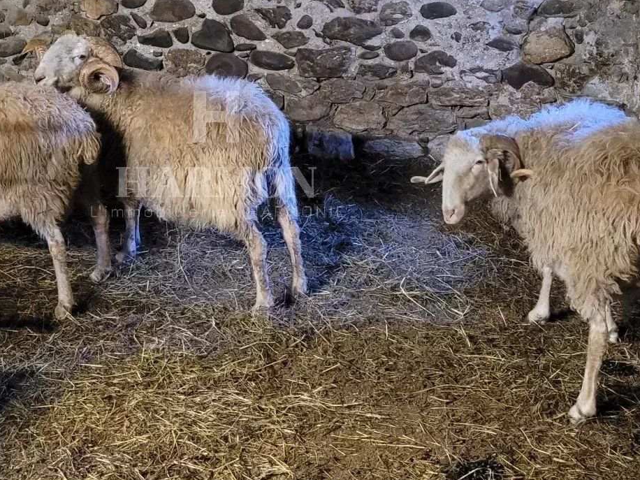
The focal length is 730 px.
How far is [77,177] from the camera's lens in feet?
12.6

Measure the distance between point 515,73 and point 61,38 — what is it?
10.1ft

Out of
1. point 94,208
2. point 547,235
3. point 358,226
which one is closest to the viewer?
point 547,235

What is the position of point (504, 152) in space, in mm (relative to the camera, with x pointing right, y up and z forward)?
(841, 419, 3551)

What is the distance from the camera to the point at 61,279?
3.88m

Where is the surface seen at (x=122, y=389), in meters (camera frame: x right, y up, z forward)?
(-0.92, -0.69, 3.40)

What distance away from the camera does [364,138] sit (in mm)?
5501

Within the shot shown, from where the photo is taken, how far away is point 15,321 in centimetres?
386

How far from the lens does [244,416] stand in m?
3.30

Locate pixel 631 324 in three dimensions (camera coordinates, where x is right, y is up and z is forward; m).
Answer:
(1.55, -0.40, 4.07)

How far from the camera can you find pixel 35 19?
5252 mm

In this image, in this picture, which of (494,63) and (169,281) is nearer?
(169,281)

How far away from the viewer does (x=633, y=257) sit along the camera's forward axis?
3.16 m

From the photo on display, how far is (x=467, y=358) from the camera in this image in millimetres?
3757

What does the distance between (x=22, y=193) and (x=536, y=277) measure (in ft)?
9.59

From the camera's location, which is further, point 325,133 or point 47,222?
point 325,133

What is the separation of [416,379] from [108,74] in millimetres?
2277

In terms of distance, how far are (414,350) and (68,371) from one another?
1.69 metres

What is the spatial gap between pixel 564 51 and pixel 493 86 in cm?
50

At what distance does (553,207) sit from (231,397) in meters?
1.65

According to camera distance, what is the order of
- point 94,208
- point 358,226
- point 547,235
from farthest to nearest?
point 358,226 → point 94,208 → point 547,235

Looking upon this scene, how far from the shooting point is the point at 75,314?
156 inches

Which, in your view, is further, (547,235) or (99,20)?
(99,20)
